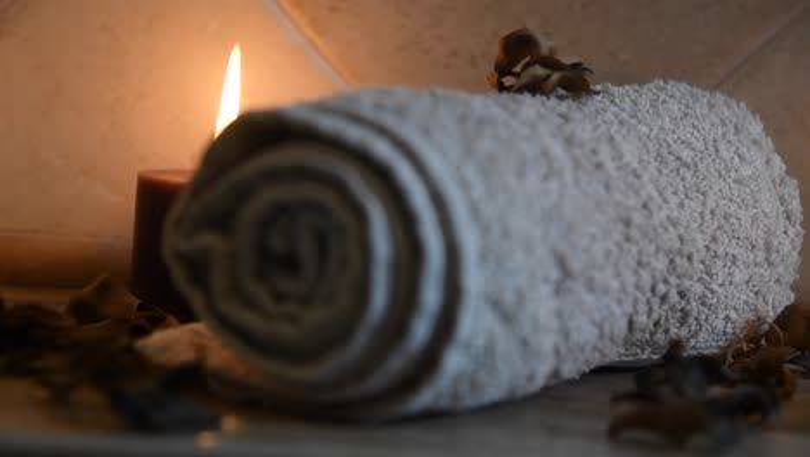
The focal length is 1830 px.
Next, the distance between the candle flame at (231, 90) and the rolled white towel at (482, 239). Give it in mm.
Answer:
~225 millimetres
how big is the lit candle at (160, 205) lengthwise
Give it in mm.
Answer:
~107 millimetres
depth check: the rolled white towel vs the candle flame, which is farther
Answer:
The candle flame
